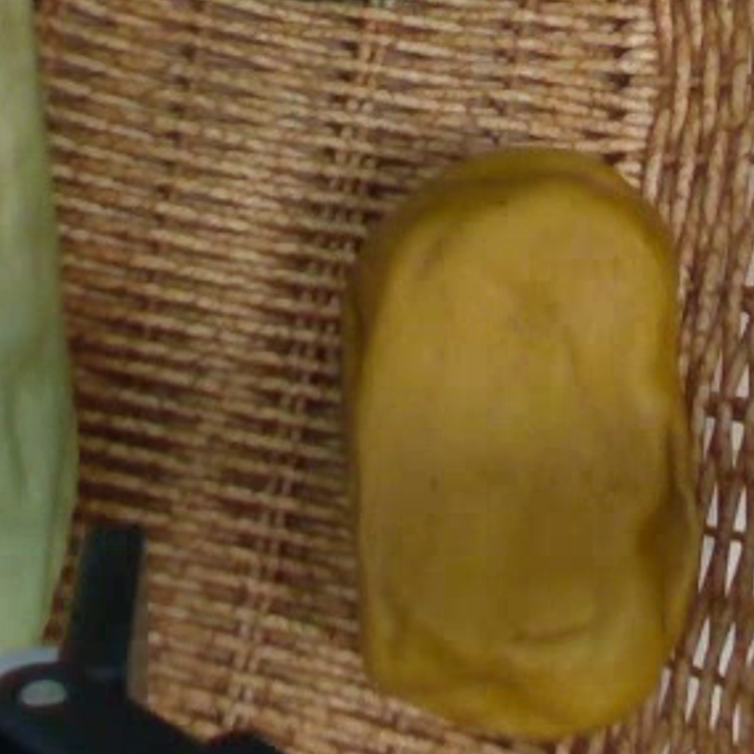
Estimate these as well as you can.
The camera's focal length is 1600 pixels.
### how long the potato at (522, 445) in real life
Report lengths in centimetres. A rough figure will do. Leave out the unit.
9

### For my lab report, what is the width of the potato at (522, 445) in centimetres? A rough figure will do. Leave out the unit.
5

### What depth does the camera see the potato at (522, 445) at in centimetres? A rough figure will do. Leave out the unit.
24

